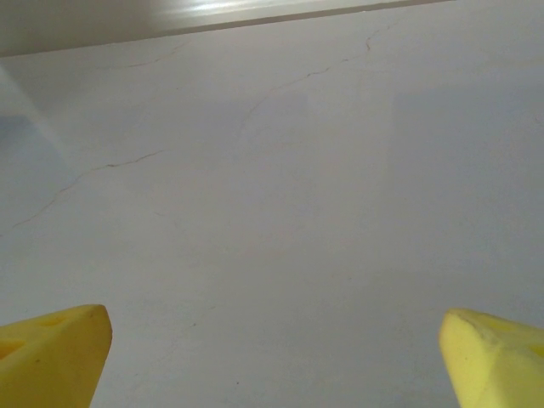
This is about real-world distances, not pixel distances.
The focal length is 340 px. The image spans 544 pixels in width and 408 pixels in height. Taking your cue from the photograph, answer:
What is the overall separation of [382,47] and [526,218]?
0.205 meters

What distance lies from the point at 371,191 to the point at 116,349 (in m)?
0.167

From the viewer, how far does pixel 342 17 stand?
361 mm

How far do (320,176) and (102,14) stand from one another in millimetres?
414

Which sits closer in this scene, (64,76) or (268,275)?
(268,275)

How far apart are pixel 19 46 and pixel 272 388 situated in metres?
0.604

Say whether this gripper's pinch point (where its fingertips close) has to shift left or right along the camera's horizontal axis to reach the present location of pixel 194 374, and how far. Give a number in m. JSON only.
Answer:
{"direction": "left", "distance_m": 0.037}

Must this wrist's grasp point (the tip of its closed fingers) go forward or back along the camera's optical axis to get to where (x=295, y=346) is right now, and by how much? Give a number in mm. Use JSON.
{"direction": "forward", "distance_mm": 63}

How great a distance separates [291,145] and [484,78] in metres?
0.158

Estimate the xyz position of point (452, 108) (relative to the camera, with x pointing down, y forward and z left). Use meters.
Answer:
(-0.069, 0.238, -0.131)

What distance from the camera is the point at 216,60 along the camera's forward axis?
0.351m

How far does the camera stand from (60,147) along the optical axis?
0.303m

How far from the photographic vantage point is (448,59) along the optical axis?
277mm

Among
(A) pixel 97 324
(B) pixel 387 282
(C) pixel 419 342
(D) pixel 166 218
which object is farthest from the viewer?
(D) pixel 166 218

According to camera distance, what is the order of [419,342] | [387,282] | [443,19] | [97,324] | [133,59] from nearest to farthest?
1. [97,324]
2. [419,342]
3. [387,282]
4. [443,19]
5. [133,59]

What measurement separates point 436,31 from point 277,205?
23.9 cm

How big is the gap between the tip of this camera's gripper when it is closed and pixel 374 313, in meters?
0.083

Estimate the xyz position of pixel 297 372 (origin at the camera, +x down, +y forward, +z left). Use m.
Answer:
(0.076, 0.149, -0.012)

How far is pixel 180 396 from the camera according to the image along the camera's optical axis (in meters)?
0.152

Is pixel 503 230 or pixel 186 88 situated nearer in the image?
pixel 503 230

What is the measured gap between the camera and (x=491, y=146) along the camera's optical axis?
210 mm

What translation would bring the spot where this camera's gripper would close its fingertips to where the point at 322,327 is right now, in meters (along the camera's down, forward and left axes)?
(0.026, 0.066, -0.024)

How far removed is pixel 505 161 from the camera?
0.659 ft

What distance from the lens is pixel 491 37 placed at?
285 millimetres

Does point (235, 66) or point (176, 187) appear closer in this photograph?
point (176, 187)

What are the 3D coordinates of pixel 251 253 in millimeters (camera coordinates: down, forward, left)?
(29, 193, 11)

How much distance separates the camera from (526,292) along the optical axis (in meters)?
0.152
